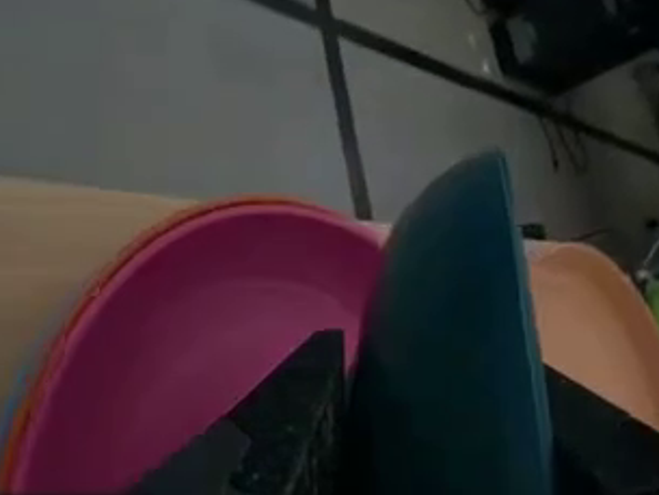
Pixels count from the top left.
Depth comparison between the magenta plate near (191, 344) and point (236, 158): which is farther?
point (236, 158)
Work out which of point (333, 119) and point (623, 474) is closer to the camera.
point (623, 474)
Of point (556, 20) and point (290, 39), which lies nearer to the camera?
point (290, 39)
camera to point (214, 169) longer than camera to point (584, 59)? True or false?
false
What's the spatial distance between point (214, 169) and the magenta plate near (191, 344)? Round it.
around 5 ft
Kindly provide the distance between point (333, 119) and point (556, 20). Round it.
around 4 ft
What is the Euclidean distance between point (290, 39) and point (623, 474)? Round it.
around 6 ft
